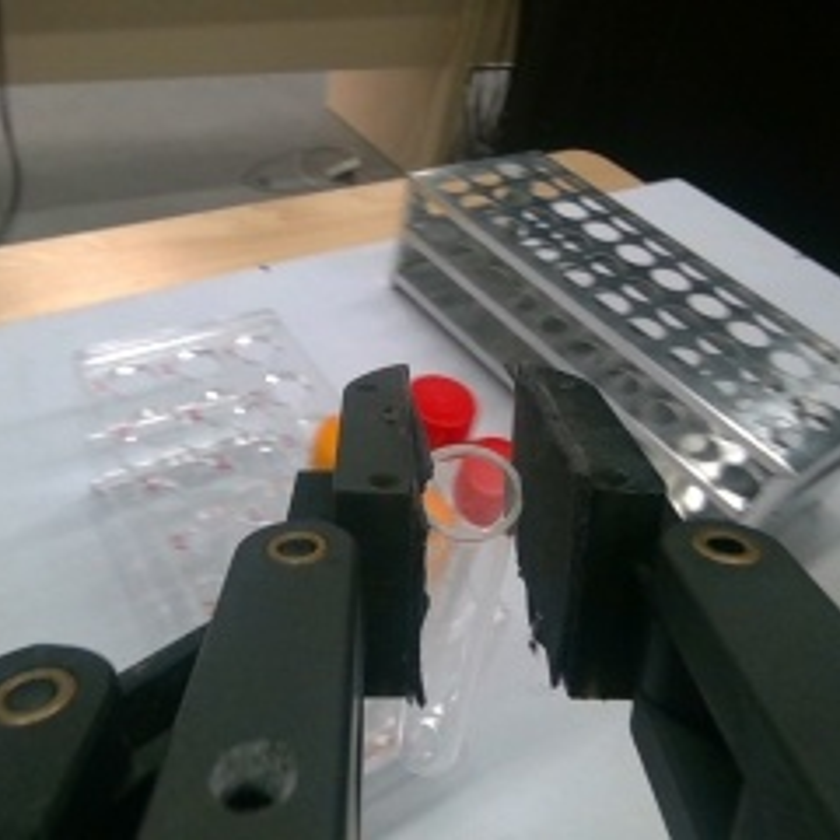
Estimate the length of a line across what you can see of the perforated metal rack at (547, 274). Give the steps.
Real span ~ 24.1 cm
Edge pixels: (413, 197), (827, 473)
Span in pixels = sqrt((827 - 413)**2 + (473 - 197)**2) = 498 px
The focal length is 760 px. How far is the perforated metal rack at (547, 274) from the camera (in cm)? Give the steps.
Depth = focal length * real span / span in pixels = 760 * 24.1 / 498 = 36.8 cm
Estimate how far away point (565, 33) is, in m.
1.430
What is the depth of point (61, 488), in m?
0.311
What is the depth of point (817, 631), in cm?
6.0
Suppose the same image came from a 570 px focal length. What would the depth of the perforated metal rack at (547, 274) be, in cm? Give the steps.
Depth = focal length * real span / span in pixels = 570 * 24.1 / 498 = 27.6 cm
